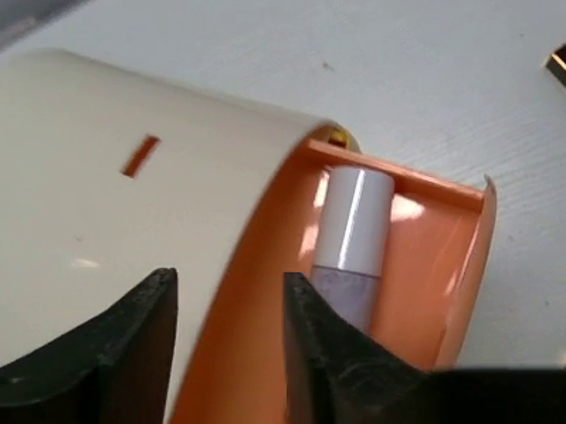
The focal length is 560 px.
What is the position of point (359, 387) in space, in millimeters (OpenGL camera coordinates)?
(10, -23, -73)

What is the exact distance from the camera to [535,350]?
1.337ft

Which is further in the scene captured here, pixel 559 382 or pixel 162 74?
pixel 162 74

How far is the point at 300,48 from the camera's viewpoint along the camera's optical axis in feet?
1.578

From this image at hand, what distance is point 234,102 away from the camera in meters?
0.270

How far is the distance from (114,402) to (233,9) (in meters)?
0.465

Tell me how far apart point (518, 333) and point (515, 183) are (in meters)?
0.111

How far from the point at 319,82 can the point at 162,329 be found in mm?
372

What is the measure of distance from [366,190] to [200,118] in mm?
79

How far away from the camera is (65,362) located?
0.083 m

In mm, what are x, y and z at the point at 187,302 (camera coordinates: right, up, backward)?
(-35, -34, -205)

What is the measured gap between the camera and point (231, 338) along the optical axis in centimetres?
26.8

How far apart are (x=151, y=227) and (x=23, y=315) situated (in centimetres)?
6.5

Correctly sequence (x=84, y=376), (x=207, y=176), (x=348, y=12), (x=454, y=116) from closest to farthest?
(x=84, y=376) < (x=207, y=176) < (x=454, y=116) < (x=348, y=12)

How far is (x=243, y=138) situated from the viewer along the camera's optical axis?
0.237 metres

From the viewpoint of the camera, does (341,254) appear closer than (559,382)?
No

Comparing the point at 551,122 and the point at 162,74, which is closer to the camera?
the point at 551,122

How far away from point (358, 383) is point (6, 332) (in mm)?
192

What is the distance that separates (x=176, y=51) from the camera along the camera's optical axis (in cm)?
50.6

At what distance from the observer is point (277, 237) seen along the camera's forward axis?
27.2cm

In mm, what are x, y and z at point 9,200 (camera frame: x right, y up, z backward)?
(-116, 5, -228)

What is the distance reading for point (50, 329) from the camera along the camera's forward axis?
0.704 feet

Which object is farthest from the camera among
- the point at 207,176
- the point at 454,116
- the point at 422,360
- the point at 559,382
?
the point at 454,116
